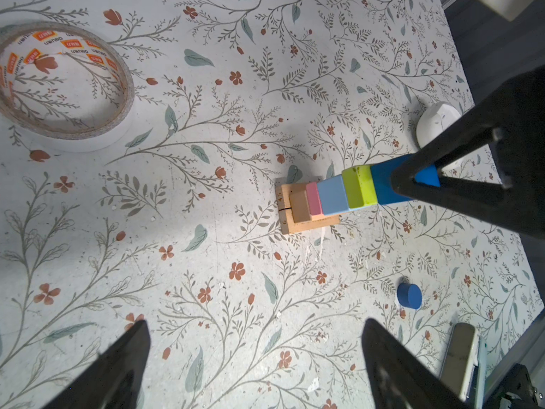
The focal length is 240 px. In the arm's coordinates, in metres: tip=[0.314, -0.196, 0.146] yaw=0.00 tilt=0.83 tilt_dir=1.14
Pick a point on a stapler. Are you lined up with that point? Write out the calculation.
Stapler: at (459, 355)
Going straight down, the gripper lands at: (190, 297)
Error right in the picture ≈ 0.371 m
Error up in the picture ≈ -0.090 m
Picture right, in the arm's axes = (cos(yaw), sin(yaw)) = (cos(0.00), sin(0.00)) = (1.000, 0.000)
Picture up, in the arm's axes = (-sin(yaw), cos(yaw)) = (0.000, 1.000)
Move = error right · picture right + error up · picture up = 0.371 · (1.000, 0.000) + (-0.090) · (0.000, 1.000) = (0.371, -0.090) m
Goal = tip + move = (0.314, -0.196) + (0.371, -0.090) = (0.685, -0.286) m
Distance to move = √(0.371² + (-0.090)²) = 0.382 m
Lined up (within 0.02 m)? 0.382 ≥ 0.02, so no
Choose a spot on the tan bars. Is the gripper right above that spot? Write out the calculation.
Tan bars: at (298, 208)
Going straight down, the gripper lands at: (190, 297)
Error right in the picture ≈ 0.100 m
Error up in the picture ≈ 0.078 m
Picture right, in the arm's axes = (cos(yaw), sin(yaw)) = (cos(0.00), sin(0.00)) = (1.000, 0.000)
Picture up, in the arm's axes = (-sin(yaw), cos(yaw)) = (0.000, 1.000)
Move = error right · picture right + error up · picture up = 0.100 · (1.000, 0.000) + 0.078 · (0.000, 1.000) = (0.100, 0.078) m
Goal = tip + move = (0.314, -0.196) + (0.100, 0.078) = (0.414, -0.118) m
Distance to move = √(0.100² + 0.078²) = 0.127 m
Lined up (within 0.02 m)? 0.127 ≥ 0.02, so no
